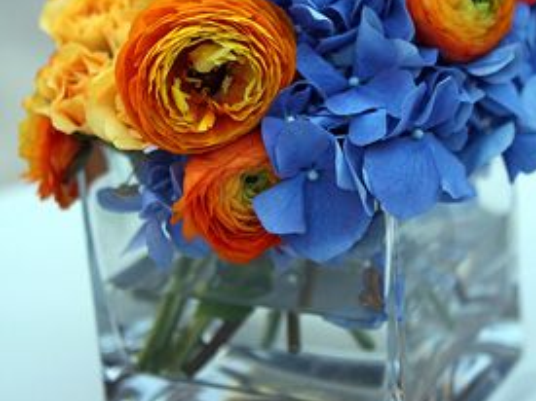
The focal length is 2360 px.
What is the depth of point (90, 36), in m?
0.745
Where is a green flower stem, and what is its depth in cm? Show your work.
Pixel: (166, 320)
Opposite edges: (147, 370), (188, 259)
Span in pixels = √((188 - 147)² + (370 - 259)²) = 118 px
Actual span ≈ 3.8 cm
Distance = focal length · actual span / span in pixels = 2360 · 3.8 / 118 = 76.0 cm
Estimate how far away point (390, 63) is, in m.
0.709
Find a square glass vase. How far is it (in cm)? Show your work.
Pixel: (310, 345)
Opposite edges: (100, 349), (517, 333)
Span in pixels = √((517 - 100)² + (349 - 333)²) = 417 px
Actual span ≈ 13.4 cm
Distance = focal length · actual span / span in pixels = 2360 · 13.4 / 417 = 75.8 cm
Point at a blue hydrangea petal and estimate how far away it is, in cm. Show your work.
Pixel: (328, 222)
Opposite edges: (308, 257), (345, 191)
Span in pixels = √((345 - 308)² + (257 - 191)²) = 76 px
Actual span ≈ 2.3 cm
Distance = focal length · actual span / span in pixels = 2360 · 2.3 / 76 = 71.4 cm
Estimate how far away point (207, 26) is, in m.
0.689
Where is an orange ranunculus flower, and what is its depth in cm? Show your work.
Pixel: (203, 67)
Opposite edges: (129, 117), (283, 12)
Span in pixels = √((283 - 129)² + (117 - 12)²) = 186 px
Actual span ≈ 5.5 cm
Distance = focal length · actual span / span in pixels = 2360 · 5.5 / 186 = 69.8 cm
